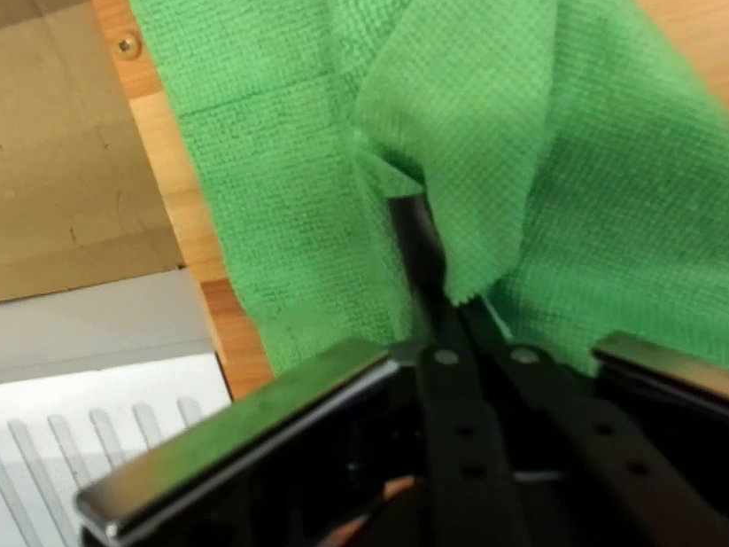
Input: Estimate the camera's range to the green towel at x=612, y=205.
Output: About 15.6 cm.
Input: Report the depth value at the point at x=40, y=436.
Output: About 25.4 cm.
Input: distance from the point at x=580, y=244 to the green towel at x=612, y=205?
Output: About 1.2 cm.
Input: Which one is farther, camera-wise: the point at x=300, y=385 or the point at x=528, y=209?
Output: The point at x=528, y=209.
